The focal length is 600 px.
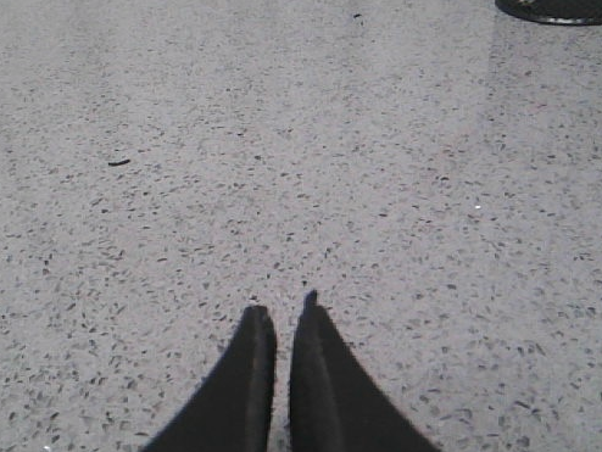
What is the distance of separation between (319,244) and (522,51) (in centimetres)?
19.0

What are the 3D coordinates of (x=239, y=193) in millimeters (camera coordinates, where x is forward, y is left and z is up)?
(234, 24, 13)

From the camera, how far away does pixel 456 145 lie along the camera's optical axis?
25.3 cm

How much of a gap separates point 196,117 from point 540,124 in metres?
0.155

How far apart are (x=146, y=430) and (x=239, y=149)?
0.441 feet

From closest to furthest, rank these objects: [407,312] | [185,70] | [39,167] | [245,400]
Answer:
[245,400] → [407,312] → [39,167] → [185,70]

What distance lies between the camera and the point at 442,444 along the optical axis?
0.493ft

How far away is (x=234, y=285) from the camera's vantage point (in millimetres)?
194

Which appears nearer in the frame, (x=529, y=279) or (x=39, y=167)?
(x=529, y=279)

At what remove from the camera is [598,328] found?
17.4 centimetres

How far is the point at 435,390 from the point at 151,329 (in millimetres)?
83

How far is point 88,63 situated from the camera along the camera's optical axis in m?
0.344

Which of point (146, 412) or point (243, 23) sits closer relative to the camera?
point (146, 412)

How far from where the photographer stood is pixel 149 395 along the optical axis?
0.540 ft

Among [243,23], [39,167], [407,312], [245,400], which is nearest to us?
[245,400]

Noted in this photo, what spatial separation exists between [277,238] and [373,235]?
3.4 centimetres

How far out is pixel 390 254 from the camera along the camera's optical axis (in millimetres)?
202

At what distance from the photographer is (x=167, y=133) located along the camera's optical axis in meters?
0.274

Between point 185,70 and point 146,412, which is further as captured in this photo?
point 185,70

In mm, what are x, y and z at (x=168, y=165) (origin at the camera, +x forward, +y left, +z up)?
(252, 56, 26)

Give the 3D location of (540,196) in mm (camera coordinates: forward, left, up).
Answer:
(222, -87, 11)

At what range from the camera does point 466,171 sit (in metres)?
0.238
